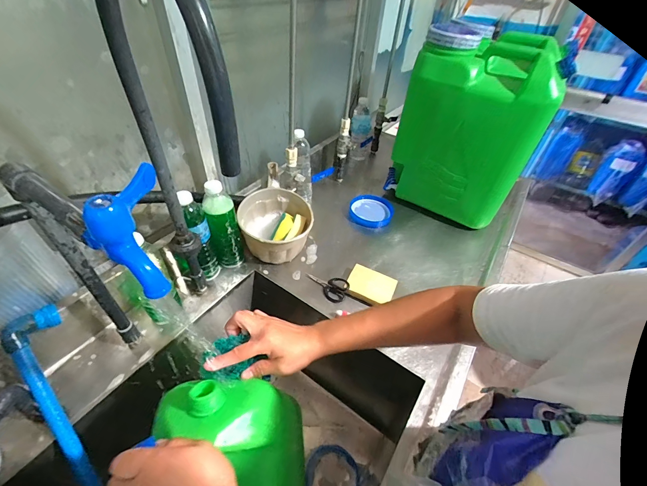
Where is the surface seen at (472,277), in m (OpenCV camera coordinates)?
(0.362, 0.084, 0.725)

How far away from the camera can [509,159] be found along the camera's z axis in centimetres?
72.5

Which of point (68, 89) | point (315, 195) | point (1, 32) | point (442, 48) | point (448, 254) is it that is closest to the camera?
point (1, 32)

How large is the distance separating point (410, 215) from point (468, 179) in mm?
175

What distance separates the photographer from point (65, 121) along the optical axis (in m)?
0.498

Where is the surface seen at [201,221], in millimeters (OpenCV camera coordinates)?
(-239, -41, 585)

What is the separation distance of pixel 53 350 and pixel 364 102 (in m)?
0.962

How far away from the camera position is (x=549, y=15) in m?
1.335

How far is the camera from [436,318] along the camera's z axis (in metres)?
0.400

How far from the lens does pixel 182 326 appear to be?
59.5 centimetres

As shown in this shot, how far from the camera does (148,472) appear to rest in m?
0.281

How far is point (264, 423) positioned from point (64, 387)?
0.492 m

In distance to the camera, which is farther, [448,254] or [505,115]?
[448,254]

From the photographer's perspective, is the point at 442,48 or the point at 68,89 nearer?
the point at 68,89

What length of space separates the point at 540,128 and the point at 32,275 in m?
0.993

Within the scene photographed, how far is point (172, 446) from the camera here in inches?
11.80

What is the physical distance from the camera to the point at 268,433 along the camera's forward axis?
0.360m

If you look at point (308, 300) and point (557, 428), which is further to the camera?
point (308, 300)

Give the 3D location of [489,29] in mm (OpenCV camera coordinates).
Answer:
(403, -518, 725)

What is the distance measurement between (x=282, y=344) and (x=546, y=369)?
0.956ft

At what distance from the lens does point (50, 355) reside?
1.684 feet

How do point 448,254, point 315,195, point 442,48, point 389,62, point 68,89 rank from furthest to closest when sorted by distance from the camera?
point 389,62 > point 315,195 > point 448,254 > point 442,48 > point 68,89

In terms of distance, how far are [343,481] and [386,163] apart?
0.942m
